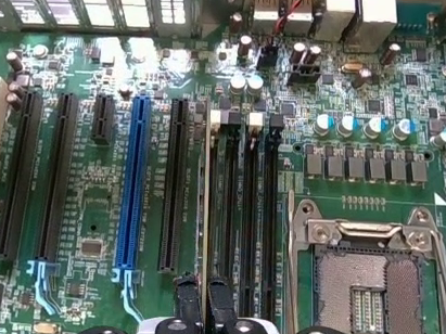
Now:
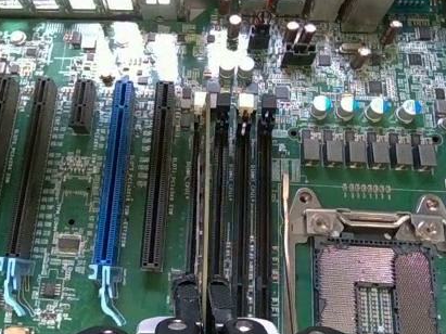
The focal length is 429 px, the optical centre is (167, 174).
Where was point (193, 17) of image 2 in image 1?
[206, 34]
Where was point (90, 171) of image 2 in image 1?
[110, 181]
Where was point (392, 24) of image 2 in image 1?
[391, 47]
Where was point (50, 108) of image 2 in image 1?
[72, 121]
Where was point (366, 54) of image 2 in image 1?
[366, 76]
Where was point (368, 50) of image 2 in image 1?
[368, 71]
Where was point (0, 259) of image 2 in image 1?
[31, 263]
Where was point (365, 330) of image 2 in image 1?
[358, 329]
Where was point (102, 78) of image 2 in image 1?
[120, 92]
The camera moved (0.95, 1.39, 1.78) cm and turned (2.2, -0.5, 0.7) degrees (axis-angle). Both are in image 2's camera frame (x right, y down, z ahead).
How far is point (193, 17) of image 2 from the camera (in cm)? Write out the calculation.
In image 1: (206, 34)
Lens distortion: small
Corrected for the turn = (206, 34) rotated by (-2.2, 0.5, -0.7) degrees = (208, 51)
Disparity in y = 51 - 17 = 34 px
Pixels from centre = 51 - 174 = -123 px
Depth = (focal length * move down - pixels from centre * move ahead) / disparity = (429 * 1.39 - (-123) * 1.78) / 34 = (596.31 - (-218.94)) / 34 = 815.25 / 34 = 24.0 cm
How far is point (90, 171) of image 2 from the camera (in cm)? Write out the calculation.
In image 1: (110, 181)
Lens distortion: small
Corrected for the turn = (110, 181) rotated by (-2.2, 0.5, -0.7) degrees = (114, 198)
Disparity in y = 198 - 171 = 27 px
Pixels from centre = 198 - 174 = 24 px
Depth = (focal length * move down - pixels from centre * move ahead) / disparity = (429 * 1.39 - 24 * 1.78) / 27 = (596.31 - 42.72) / 27 = 553.59 / 27 = 20.5 cm
